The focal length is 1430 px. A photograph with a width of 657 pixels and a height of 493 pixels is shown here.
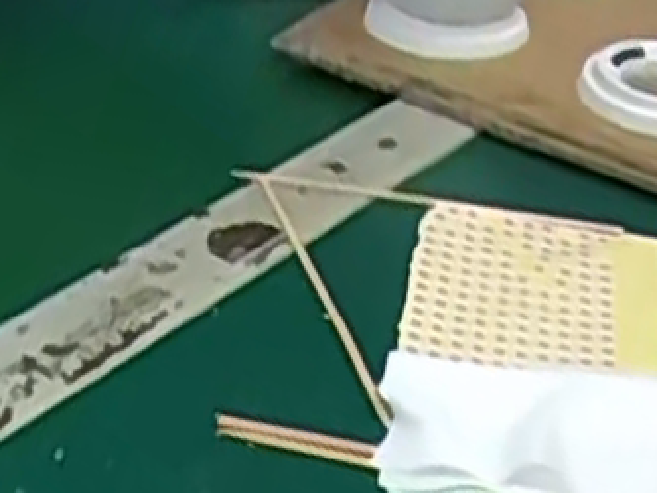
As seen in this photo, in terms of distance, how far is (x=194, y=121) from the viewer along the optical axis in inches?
33.09

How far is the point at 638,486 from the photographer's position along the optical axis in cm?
40.2

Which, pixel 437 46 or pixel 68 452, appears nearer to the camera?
pixel 68 452

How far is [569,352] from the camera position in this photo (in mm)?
471

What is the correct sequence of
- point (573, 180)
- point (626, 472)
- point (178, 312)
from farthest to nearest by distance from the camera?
point (573, 180) → point (178, 312) → point (626, 472)

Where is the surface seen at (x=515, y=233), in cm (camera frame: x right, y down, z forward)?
(7.0, -0.5, 52.6)

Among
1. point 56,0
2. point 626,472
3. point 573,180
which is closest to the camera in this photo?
point 626,472

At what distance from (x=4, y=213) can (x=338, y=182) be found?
17.57 inches

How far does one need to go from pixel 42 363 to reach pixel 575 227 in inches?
7.95

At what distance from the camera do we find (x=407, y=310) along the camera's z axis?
1.573ft

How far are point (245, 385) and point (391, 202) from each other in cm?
13.4

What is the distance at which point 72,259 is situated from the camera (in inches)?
37.29

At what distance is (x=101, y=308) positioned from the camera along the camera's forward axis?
0.471 metres

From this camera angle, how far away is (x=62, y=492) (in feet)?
1.306

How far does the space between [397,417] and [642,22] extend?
0.389 metres

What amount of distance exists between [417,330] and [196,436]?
0.091m

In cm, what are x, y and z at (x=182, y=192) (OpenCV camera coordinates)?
(-8.9, -3.3, 88.5)

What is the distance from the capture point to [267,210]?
52.9 cm

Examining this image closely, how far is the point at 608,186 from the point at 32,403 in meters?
0.259

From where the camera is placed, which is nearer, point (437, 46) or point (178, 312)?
point (178, 312)

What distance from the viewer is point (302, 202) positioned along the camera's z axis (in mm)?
537

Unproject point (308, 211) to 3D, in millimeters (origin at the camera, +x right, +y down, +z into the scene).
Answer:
(-7, -13, 535)

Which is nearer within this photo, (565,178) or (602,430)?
(602,430)
